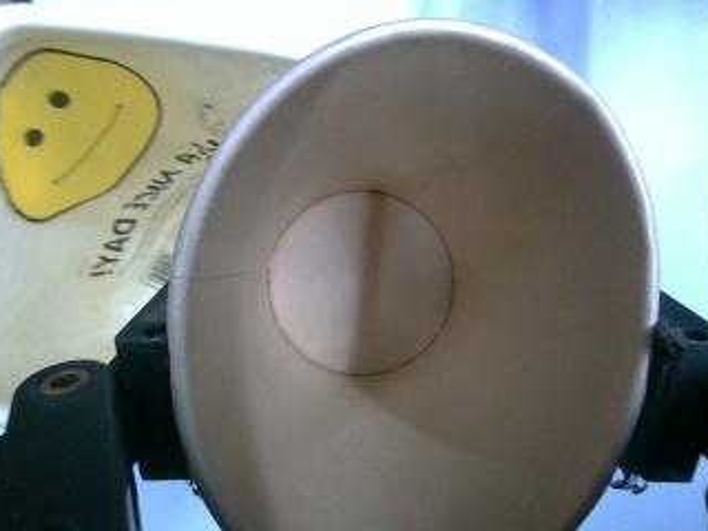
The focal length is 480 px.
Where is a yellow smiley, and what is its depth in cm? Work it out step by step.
Location: (76, 105)
Edges: (37, 51), (102, 191)
Apparent size = sqrt((102 - 37)**2 + (191 - 51)**2) = 154 px
Physical size ~ 7.2 cm
Depth = focal length * physical size / apparent size = 480 * 7.2 / 154 = 22.4 cm
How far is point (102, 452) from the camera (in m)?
0.054
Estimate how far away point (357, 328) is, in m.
0.126
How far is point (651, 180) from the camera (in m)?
0.349
